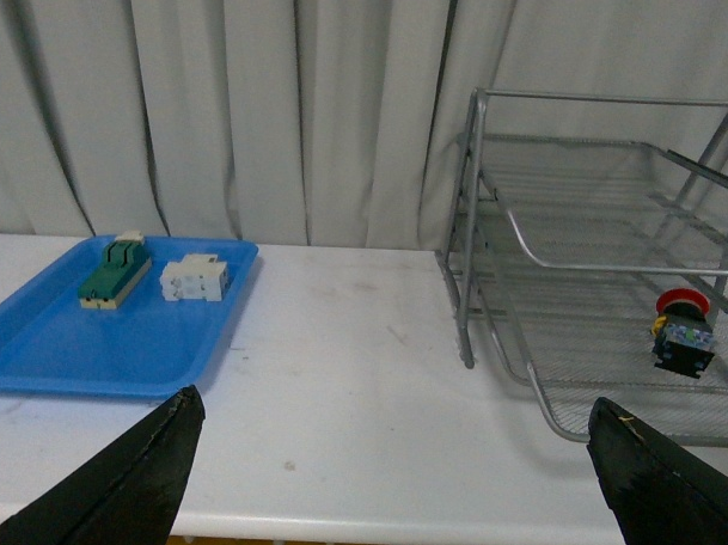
(1) does the button at (683, 298) fall within 80 centimetres of gripper tips
Solution: yes
